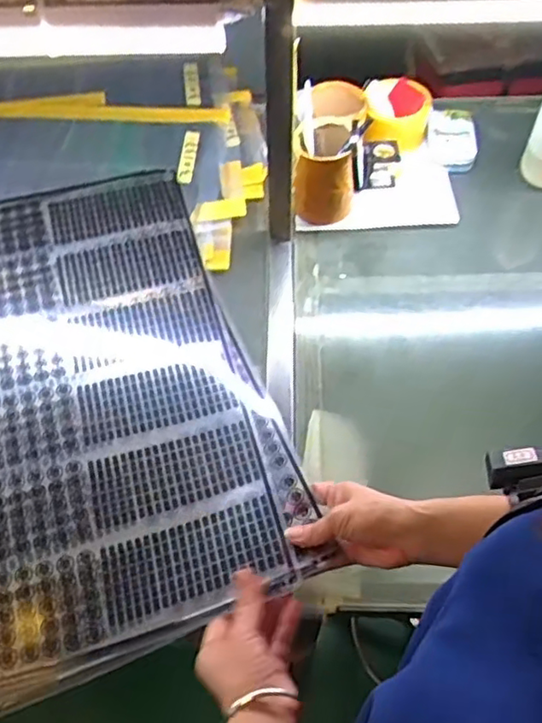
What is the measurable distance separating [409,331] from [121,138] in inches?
22.18

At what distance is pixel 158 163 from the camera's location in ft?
3.058

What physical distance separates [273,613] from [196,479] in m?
0.172

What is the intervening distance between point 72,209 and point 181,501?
18.64 inches

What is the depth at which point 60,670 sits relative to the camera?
0.535 metres

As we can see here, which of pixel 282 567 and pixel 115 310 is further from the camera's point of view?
pixel 115 310

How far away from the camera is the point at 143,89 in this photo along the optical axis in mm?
1002

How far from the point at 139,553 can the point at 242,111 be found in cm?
73.5

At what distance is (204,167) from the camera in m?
0.943

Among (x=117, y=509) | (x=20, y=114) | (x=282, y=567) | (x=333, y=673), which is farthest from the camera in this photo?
(x=333, y=673)

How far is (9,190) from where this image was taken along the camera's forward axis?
910mm

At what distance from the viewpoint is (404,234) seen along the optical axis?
0.856m

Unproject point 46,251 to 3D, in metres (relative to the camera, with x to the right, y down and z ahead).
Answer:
(-0.298, -0.144, 0.845)

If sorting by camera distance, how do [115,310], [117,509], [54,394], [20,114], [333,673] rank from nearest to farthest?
[117,509] < [54,394] < [115,310] < [20,114] < [333,673]

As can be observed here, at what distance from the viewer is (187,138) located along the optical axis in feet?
3.205

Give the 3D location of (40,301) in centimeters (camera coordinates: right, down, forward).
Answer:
(-29.4, -7.6, 80.5)

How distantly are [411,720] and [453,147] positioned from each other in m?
0.838

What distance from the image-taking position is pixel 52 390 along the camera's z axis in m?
0.728

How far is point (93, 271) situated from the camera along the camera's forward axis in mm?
826

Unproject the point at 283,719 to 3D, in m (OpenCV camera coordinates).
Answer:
(0.010, 0.260, 0.437)

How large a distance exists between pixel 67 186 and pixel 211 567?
2.009ft

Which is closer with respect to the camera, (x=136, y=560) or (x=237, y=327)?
(x=136, y=560)

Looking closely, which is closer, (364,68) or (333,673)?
(364,68)
